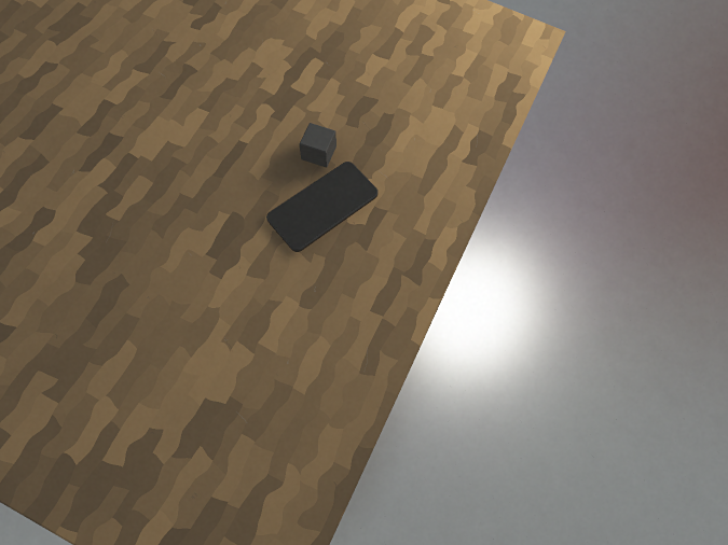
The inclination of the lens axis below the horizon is 68°.
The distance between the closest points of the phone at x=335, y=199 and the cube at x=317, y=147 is 0.4 inches.
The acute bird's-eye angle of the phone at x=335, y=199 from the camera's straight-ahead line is 46°.
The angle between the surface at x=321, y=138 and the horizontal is 0°.
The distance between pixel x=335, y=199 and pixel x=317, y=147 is 2.9 inches.
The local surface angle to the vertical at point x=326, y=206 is 90°.
